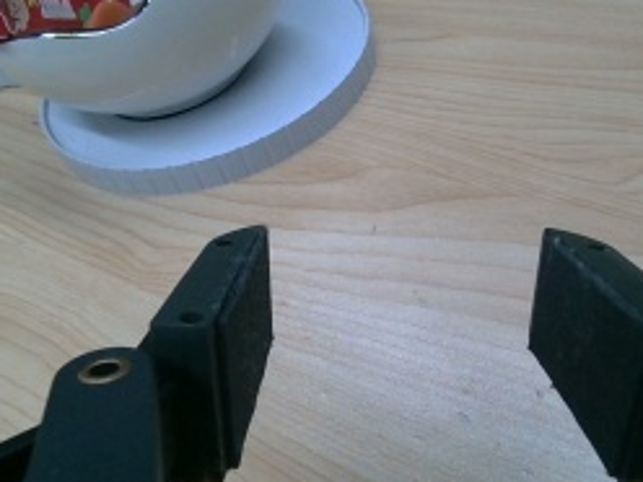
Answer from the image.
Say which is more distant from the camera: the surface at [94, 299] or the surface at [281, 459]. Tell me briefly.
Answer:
That's the surface at [94, 299].
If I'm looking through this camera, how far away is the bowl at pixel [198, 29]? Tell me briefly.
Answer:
Around 209mm.
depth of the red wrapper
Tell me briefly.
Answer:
That's 222mm.
